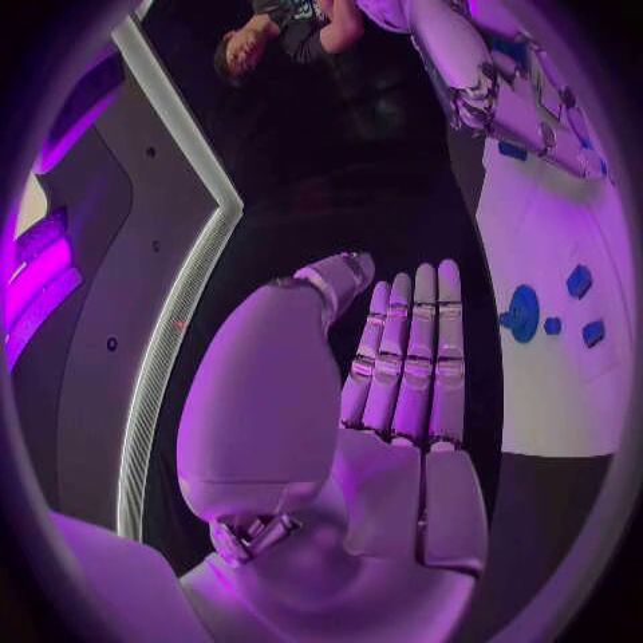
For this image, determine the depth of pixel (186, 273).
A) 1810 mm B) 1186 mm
B

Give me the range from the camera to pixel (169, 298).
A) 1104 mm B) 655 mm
A

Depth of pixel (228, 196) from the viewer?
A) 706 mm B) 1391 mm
B

